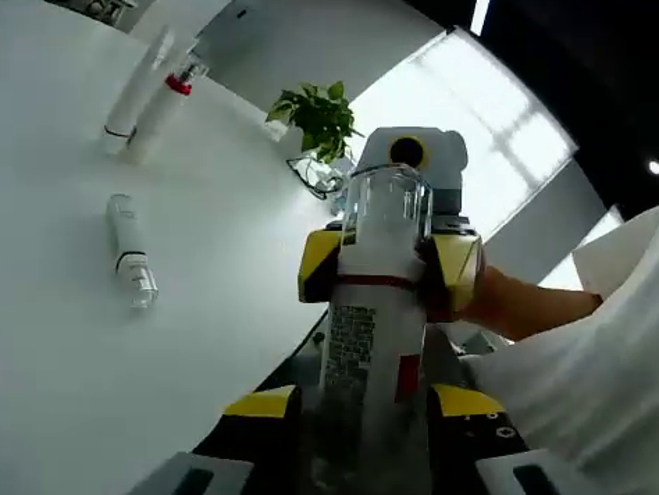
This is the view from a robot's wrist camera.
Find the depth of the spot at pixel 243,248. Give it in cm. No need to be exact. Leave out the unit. 43
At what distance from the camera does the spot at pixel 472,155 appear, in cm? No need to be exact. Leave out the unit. 227
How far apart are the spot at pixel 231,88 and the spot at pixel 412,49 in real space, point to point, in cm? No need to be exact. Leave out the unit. 184
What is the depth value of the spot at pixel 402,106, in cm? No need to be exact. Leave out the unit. 236
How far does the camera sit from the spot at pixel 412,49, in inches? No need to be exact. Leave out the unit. 88
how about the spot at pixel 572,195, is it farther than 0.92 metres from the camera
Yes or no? yes
